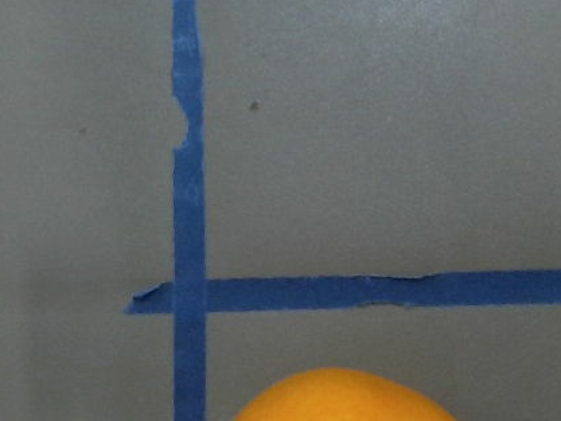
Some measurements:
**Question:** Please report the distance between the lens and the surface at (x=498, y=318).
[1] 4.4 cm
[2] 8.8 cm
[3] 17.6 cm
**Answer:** [3] 17.6 cm

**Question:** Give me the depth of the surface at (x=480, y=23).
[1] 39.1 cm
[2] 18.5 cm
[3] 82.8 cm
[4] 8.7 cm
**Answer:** [2] 18.5 cm

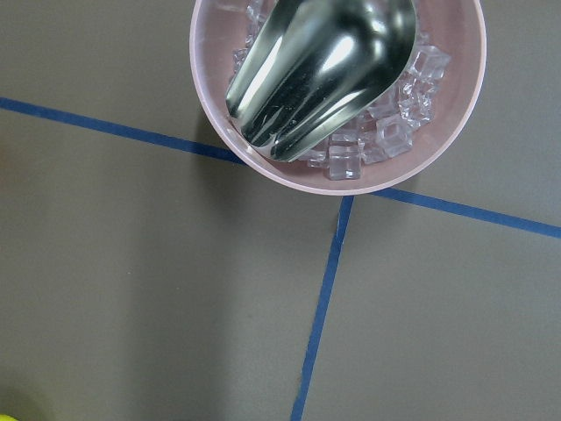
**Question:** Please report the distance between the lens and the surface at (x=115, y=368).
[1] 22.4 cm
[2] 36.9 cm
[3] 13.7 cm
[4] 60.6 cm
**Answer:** [2] 36.9 cm

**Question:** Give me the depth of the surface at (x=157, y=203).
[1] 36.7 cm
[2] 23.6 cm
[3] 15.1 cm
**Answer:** [1] 36.7 cm

